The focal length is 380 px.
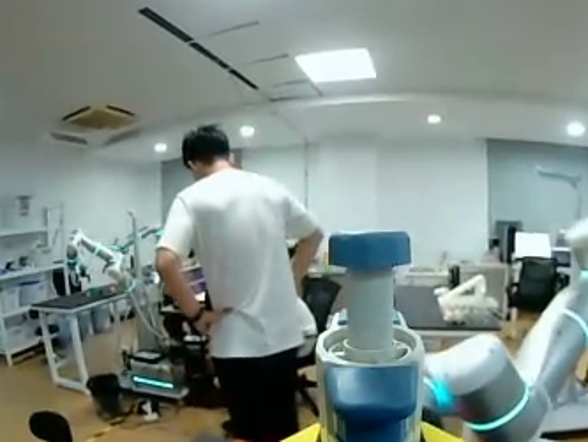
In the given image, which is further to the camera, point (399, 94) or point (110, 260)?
point (399, 94)

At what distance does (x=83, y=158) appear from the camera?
490.5 centimetres

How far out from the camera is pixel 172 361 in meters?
2.539

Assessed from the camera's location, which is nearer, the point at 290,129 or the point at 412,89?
the point at 412,89

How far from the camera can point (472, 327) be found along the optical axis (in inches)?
62.84

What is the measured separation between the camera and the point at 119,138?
4.428 m

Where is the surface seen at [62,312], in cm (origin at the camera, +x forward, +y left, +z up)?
(255.7, 190.5, -61.4)

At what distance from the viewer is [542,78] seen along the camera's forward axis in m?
2.710

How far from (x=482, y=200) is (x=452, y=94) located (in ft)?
6.846

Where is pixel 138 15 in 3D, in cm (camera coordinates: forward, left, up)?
(198.6, 103.6, 132.8)

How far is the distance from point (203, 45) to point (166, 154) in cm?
364.2

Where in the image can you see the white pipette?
(371, 373)

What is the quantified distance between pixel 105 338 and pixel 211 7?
3957 millimetres

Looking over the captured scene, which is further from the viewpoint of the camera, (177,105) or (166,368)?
(177,105)

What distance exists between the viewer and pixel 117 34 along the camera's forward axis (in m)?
2.156

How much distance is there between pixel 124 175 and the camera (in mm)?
5752

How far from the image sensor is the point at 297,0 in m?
2.047

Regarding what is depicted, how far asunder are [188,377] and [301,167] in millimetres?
3783
